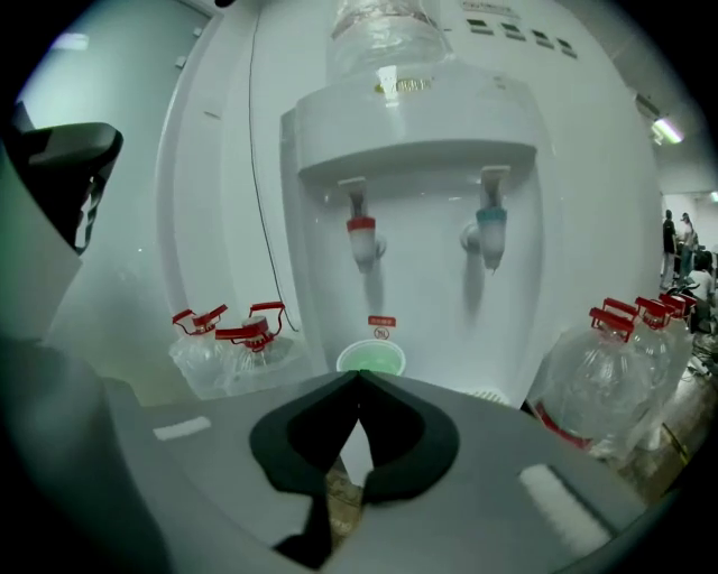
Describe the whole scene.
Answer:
A white water dispenser with a clear bottle on top stands against a white wall, and a light green cup sits below its taps. Large plastic-wrapped bottles with red handles stand to the left and right. The dark jaws of a gripper are at the bottom, and people can be seen in the background on the far right.
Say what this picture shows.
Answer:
A gripper's wide-angle camera looks at a white water dispenser with two taps, with large clear water bottles standing on both sides.
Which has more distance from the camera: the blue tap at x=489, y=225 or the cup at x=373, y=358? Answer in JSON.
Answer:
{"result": "cup"}
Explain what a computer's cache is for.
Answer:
A cache keeps frequently used data close at hand so that it can be accessed faster.
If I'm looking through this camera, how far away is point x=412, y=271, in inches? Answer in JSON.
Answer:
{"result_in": 7.3}
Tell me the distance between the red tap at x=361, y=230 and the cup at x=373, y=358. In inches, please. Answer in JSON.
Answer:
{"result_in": 6.1}
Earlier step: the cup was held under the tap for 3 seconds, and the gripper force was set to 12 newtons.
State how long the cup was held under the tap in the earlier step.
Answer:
It was held under the tap for 3 seconds.
